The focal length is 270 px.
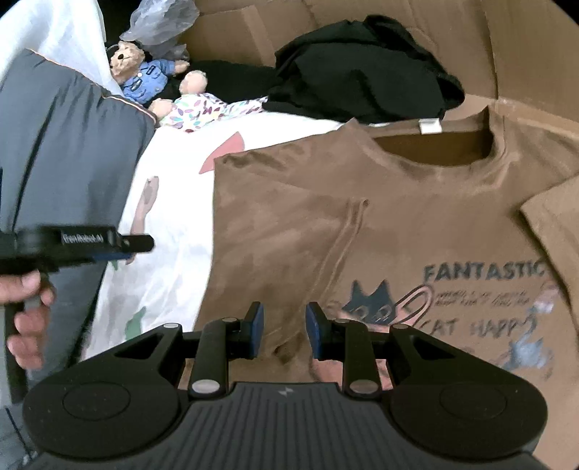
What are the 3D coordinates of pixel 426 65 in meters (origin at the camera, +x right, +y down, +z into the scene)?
(0.205, -0.266, 0.292)

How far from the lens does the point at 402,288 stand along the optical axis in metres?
0.21

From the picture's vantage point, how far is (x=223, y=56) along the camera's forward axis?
0.51 meters

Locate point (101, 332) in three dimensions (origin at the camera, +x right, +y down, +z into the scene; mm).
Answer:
(-360, 165, 419)

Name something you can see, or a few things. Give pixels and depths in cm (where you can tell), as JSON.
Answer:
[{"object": "grey trouser leg", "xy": [65, 163], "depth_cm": 34.5}, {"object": "brown T-shirt", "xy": [362, 224], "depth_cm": 26.0}, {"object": "blue uniform", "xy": [141, 72], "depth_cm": 46.3}, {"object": "cardboard wall", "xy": [507, 54]}]

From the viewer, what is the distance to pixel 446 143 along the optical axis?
0.830 feet

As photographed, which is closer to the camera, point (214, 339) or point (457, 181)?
point (214, 339)

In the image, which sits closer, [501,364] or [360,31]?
[501,364]

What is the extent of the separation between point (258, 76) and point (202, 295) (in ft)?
1.47

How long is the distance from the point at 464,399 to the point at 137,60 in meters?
0.71

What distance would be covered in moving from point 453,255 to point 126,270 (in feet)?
1.65

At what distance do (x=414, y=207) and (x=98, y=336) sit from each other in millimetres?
563

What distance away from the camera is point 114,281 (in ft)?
1.50

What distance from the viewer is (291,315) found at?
246mm

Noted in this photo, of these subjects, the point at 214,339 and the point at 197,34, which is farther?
the point at 197,34

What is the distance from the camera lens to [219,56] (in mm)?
513

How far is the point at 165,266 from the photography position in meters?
0.38

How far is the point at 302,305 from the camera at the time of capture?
0.25 meters
